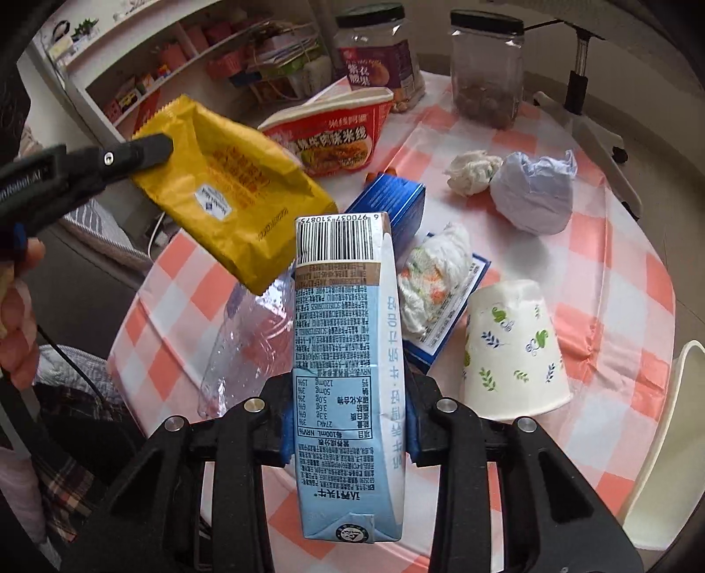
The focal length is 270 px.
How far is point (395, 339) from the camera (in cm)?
8.4
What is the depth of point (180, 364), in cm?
24.3
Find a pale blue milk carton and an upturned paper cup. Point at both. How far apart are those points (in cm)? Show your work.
Pale blue milk carton: at (348, 366), depth ~ 8.1 cm
Upturned paper cup: at (511, 348), depth ~ 12.8 cm
Difference in the image plane ~ 8.9 cm
Depth difference = 12.8 - 8.1 = 4.7 cm
Straight-line distance = sqrt(difference in the image plane**2 + depth difference**2) = sqrt(8.9**2 + 4.7**2) = 10.1 cm
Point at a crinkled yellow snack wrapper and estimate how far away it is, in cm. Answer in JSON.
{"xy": [229, 194], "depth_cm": 13.8}
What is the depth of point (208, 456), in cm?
6.2
